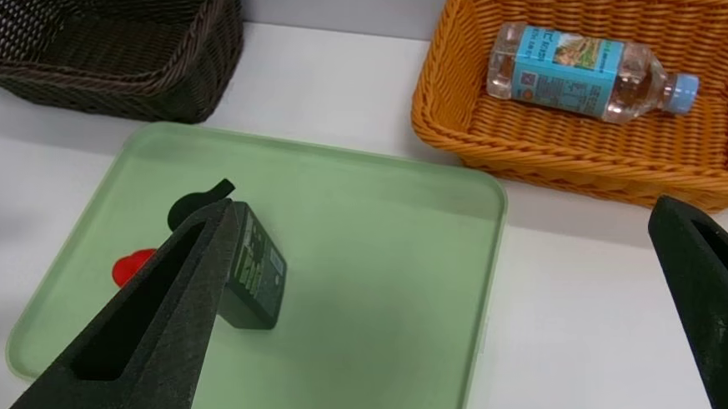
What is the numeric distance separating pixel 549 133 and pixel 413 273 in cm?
18.2

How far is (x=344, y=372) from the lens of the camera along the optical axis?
0.412 meters

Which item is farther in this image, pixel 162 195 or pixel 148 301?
pixel 162 195

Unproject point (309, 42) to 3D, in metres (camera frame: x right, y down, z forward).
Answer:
(-0.059, -0.180, 0.620)

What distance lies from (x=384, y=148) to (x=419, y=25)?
0.500 feet

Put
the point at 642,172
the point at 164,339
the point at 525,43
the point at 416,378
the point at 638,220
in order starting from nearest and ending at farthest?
1. the point at 164,339
2. the point at 642,172
3. the point at 416,378
4. the point at 638,220
5. the point at 525,43

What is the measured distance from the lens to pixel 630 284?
1.359ft

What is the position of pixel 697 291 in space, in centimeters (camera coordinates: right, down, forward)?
(6.0, 1.6, 9.3)

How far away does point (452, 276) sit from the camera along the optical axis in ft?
1.444

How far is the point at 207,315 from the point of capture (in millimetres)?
100

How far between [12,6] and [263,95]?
297 millimetres

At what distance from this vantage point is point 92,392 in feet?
0.230

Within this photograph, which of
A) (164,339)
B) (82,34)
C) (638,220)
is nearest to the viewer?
(164,339)

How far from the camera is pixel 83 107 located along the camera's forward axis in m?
0.598

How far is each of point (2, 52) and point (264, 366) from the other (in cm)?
46.7

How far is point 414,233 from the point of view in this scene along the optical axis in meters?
0.466

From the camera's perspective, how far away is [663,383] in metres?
0.370

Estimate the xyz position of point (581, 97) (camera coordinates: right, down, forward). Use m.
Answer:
(0.189, -0.092, 0.465)

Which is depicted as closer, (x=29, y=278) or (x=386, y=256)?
(x=386, y=256)

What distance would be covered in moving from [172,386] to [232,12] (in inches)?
21.29

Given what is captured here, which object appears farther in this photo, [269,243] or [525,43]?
[525,43]

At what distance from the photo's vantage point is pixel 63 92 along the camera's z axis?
557 millimetres

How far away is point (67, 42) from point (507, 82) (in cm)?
51.3
